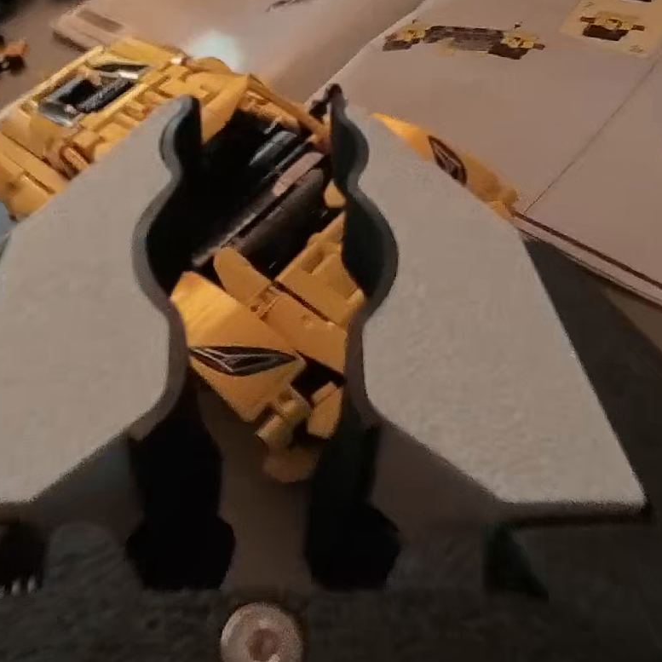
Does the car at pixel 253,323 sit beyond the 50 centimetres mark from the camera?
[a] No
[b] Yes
[a] No
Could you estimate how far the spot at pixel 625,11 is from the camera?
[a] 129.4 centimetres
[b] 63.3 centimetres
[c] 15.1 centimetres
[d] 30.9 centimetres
[d] 30.9 centimetres
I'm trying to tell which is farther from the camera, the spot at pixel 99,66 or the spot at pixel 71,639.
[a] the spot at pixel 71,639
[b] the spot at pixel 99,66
[b] the spot at pixel 99,66
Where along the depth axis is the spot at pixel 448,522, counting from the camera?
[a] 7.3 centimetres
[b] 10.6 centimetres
[a] 7.3 centimetres
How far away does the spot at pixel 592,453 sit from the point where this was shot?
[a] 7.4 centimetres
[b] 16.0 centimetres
[a] 7.4 centimetres
